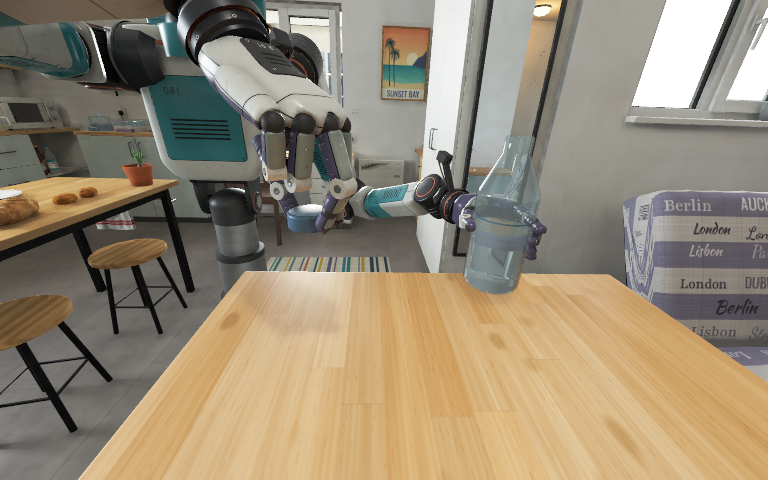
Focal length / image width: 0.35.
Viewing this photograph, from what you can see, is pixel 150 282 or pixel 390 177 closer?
pixel 150 282

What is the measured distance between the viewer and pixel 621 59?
4.645ft

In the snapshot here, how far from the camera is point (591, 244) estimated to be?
1.815 meters

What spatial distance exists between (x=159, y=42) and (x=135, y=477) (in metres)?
0.670

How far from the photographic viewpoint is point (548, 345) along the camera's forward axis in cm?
35.7

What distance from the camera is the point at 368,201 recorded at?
735 millimetres

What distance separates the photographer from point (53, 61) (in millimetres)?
433

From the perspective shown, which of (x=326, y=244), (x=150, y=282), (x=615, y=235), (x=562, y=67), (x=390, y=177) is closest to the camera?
(x=562, y=67)

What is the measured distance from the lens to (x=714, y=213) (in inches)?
43.50

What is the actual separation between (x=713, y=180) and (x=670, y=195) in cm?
100.6

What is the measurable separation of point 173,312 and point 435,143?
78.90 inches

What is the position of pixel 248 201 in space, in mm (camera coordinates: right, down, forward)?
(-329, -94, 709)

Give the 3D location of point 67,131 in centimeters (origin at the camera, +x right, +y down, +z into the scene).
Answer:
(-322.6, -110.6, 297.5)

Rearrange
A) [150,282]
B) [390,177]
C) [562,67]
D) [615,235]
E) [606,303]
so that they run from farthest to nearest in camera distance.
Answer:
[390,177]
[150,282]
[615,235]
[562,67]
[606,303]

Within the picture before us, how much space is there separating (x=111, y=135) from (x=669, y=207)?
4.064m

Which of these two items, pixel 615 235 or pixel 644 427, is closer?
pixel 644 427

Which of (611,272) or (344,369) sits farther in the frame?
(611,272)

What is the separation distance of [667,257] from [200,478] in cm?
149.1

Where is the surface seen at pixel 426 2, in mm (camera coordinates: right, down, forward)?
(406, -2268, 2787)

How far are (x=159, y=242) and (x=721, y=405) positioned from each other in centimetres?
206.8

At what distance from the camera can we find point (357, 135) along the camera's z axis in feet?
10.632

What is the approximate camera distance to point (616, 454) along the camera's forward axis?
0.243 m

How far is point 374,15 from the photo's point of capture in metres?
2.812
